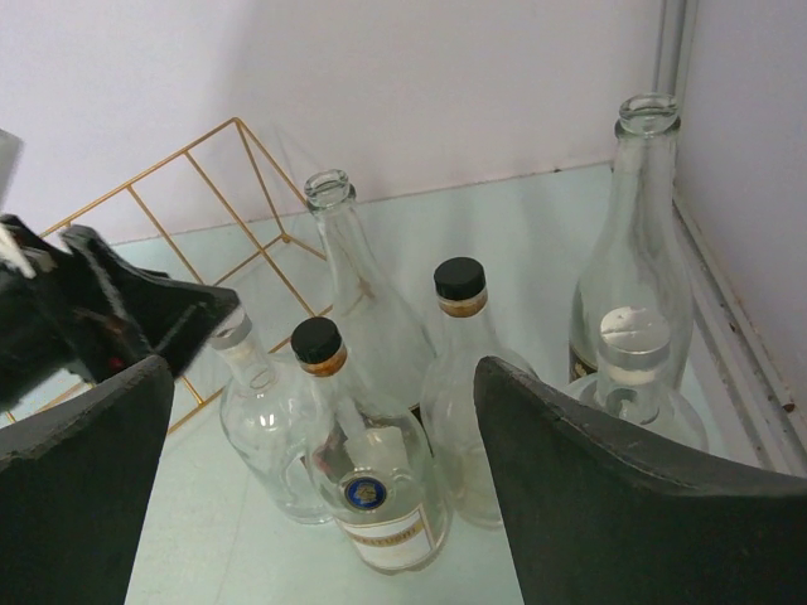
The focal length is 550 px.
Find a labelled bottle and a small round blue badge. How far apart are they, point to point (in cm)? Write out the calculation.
Labelled bottle: at (472, 343), depth ≈ 33.8 cm
Small round blue badge: at (363, 492), depth ≈ 35.5 cm
Offset across the image ≈ 11.9 cm
Depth offset = 35.5 - 33.8 = 1.7 cm
Straight-line distance = √(offset across the image² + depth offset²) = √(11.9² + 1.7²) = 12.0 cm
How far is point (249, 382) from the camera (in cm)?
40.9
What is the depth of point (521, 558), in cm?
11.5
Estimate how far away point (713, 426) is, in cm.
47.2
